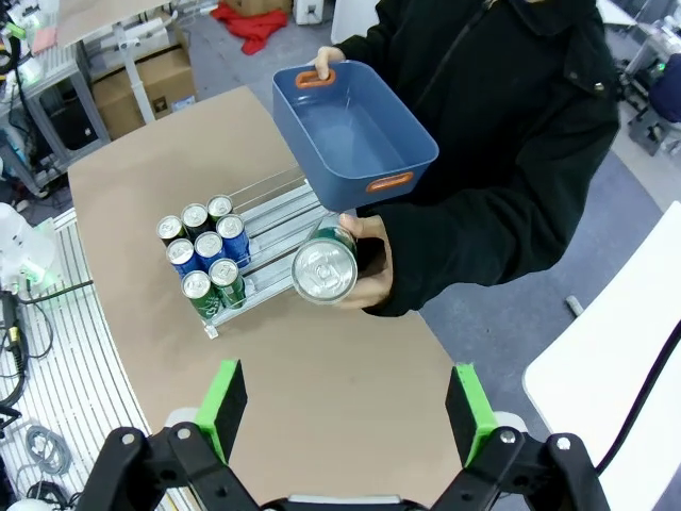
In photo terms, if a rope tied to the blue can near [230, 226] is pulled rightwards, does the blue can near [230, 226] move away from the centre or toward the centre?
Toward the centre
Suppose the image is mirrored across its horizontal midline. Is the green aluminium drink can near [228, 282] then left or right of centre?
Left
